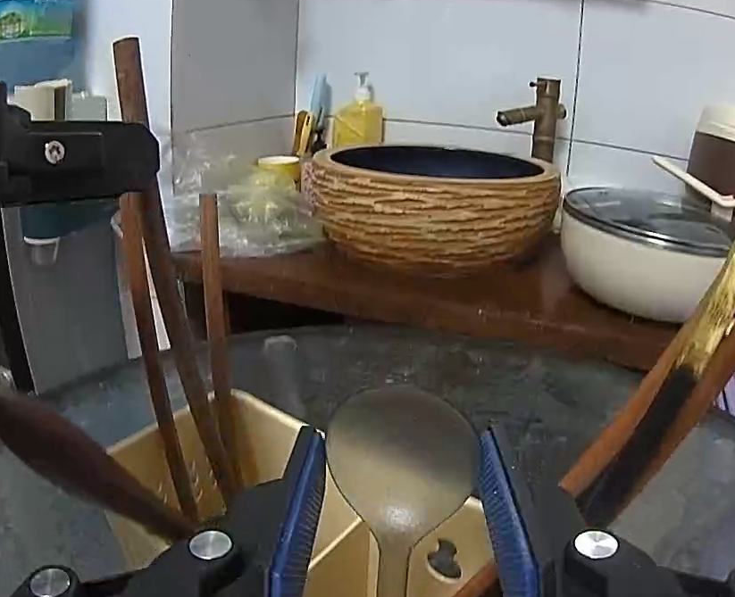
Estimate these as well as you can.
(1) How far is the point at column 130, row 491 from where the picture was taken in metres?
Solution: Its depth is about 0.125 metres.
(2) Checking: how far is the point at column 506, row 279 from my camera right now in metres?
Solution: About 0.757 metres from the camera.
(3) i need the depth for the point at column 377, row 473
[metres]
Solution: Its depth is about 0.126 metres.
(4) Given the point at column 76, row 160 and the point at column 407, row 256, return the one closer to the camera.
Solution: The point at column 76, row 160 is closer to the camera.
(5) need distance the point at column 430, row 457 to the point at column 76, row 160
[metres]
Solution: It's about 0.108 metres.
